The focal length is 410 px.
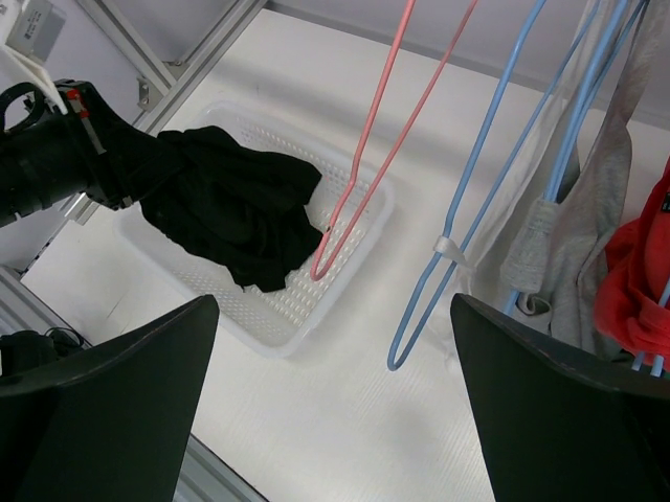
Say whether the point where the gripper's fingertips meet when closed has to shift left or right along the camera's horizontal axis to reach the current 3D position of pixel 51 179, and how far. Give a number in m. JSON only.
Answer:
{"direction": "left", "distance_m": 0.205}

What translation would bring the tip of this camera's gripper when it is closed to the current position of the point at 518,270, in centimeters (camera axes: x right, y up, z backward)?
(9.4, 1.0, -5.6)

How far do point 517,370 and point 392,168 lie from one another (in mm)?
569

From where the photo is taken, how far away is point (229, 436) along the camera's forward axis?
21.58 inches

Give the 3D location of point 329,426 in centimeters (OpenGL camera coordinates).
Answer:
(-0.9, -22.0, -52.6)

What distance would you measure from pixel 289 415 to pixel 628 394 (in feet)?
1.73

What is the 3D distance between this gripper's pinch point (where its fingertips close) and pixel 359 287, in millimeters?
436

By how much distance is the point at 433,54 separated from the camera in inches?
27.75

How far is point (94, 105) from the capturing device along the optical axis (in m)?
0.30

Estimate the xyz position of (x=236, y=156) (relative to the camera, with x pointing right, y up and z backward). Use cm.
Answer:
(-11.2, 11.2, -45.5)

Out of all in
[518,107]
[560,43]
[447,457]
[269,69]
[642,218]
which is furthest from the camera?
[269,69]

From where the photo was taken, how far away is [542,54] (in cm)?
60.7

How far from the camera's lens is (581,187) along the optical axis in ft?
1.11

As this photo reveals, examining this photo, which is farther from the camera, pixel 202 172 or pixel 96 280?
pixel 96 280

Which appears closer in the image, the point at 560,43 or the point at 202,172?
the point at 202,172

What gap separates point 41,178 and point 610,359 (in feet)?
1.85

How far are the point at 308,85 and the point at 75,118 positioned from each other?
0.51 m

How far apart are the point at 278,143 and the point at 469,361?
1.709 feet

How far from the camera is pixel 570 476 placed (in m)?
0.07

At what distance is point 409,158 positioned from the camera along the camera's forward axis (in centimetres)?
63.9

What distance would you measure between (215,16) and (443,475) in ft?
3.10

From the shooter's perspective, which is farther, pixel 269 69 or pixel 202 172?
pixel 269 69

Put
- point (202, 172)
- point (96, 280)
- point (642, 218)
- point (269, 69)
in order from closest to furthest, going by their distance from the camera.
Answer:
point (642, 218)
point (202, 172)
point (96, 280)
point (269, 69)

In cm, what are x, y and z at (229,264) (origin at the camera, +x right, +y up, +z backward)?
(-13.3, -1.0, -51.1)

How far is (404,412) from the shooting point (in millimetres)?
513

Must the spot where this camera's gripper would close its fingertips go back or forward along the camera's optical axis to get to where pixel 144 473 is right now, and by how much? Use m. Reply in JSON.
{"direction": "back", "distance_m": 0.054}

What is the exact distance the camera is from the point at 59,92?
285mm
